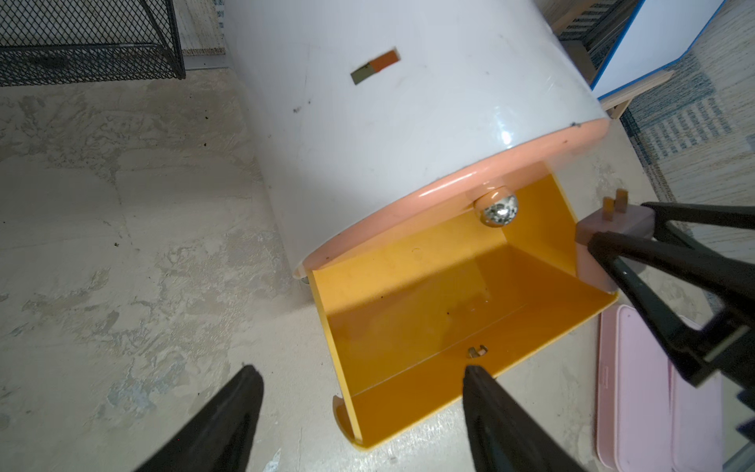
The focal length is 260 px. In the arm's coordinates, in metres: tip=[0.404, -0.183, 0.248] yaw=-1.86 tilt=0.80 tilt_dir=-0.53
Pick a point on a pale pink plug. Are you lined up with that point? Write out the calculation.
Pale pink plug: at (595, 264)
Going straight down, the gripper lands at: (339, 356)
Gap right in the picture ≈ 0.177 m
Gap up in the picture ≈ 0.052 m
Picture right, in the arm's axes = (cos(yaw), sin(yaw)) = (cos(-1.86), sin(-1.86)) = (-0.285, -0.958)
Picture up, in the arm's axes = (-sin(yaw), cos(yaw)) = (0.958, -0.285)
Move = gap right × picture right + gap up × picture up = 0.177 × (-0.285, -0.958) + 0.052 × (0.958, -0.285) = (-0.001, -0.184) m
New position = tip + move = (0.404, -0.183) + (-0.001, -0.184) = (0.403, -0.367) m
Distance to move = √((-0.001)² + (-0.184)²) = 0.184 m
Lined up (within 0.02 m)? 0.184 ≥ 0.02, so no
